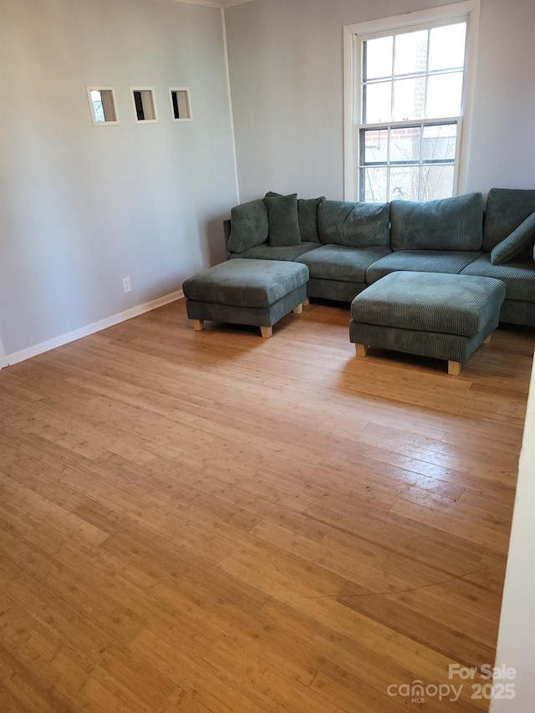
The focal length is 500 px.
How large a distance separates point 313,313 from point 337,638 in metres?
2.98

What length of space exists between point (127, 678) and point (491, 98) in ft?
14.3

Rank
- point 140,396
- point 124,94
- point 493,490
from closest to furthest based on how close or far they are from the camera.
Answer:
point 493,490 < point 140,396 < point 124,94

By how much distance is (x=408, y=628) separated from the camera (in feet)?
4.98

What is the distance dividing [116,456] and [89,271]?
2112mm

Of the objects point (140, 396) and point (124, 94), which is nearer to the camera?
point (140, 396)

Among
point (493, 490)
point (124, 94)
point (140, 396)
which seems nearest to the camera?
point (493, 490)

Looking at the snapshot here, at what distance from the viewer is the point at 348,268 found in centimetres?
403

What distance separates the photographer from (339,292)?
414 cm

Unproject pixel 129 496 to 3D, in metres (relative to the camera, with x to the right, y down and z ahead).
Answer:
(-0.60, 0.61, 2.19)

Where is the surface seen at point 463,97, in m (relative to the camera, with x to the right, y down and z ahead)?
(1.56, -2.07, 3.99)

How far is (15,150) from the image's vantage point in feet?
11.2

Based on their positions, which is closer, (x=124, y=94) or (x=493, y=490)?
(x=493, y=490)

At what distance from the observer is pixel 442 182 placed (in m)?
4.29

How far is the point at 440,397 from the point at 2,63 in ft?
11.4

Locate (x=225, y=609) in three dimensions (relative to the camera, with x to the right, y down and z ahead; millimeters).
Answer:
(-137, 823, 1624)

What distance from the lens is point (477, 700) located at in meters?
1.32

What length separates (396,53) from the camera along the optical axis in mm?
4164

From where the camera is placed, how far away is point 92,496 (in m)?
2.21

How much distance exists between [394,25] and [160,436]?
378 centimetres

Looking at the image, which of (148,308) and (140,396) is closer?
(140,396)

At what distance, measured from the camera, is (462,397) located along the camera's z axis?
9.10ft

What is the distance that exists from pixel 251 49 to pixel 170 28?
836 millimetres
